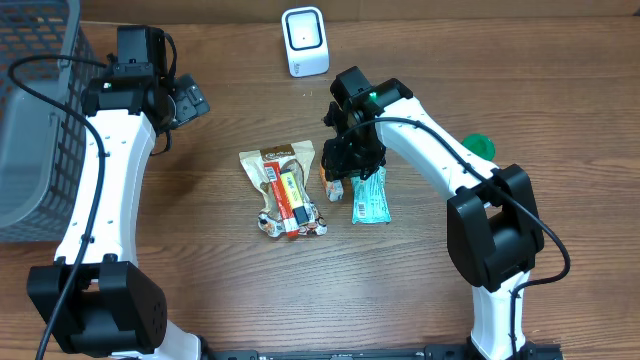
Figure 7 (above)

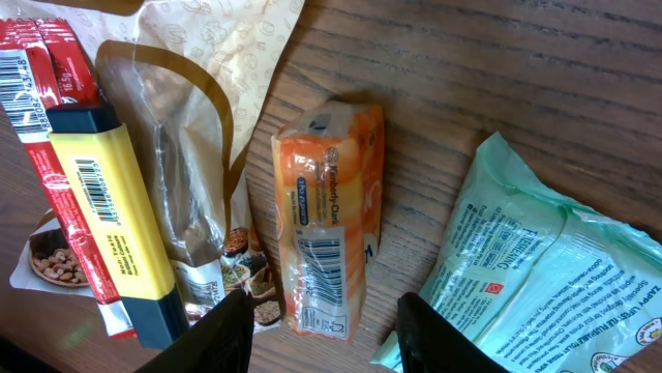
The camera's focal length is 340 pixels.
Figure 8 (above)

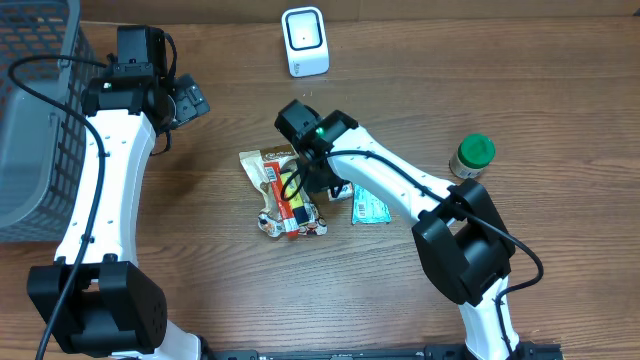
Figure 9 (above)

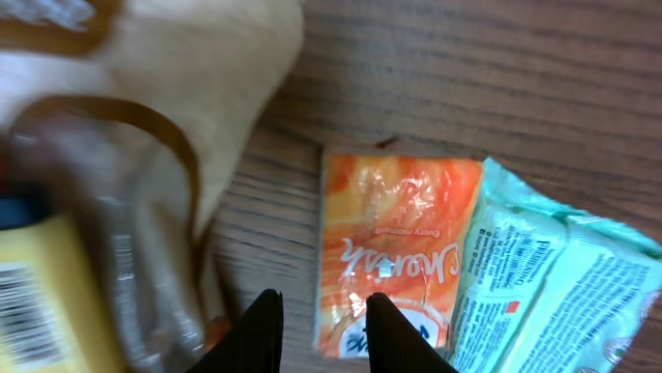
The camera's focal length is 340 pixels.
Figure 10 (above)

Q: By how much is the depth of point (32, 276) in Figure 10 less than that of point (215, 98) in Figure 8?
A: 5.2cm
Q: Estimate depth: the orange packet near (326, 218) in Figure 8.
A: 9.6cm
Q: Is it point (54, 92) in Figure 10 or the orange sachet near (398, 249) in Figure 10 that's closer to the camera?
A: Point (54, 92) in Figure 10
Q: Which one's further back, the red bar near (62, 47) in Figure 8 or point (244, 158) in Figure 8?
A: Point (244, 158) in Figure 8
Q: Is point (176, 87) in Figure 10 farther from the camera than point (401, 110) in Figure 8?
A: No
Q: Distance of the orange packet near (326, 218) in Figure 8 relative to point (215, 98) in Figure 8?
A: 7.0cm
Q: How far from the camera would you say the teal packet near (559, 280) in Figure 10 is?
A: 11.7cm
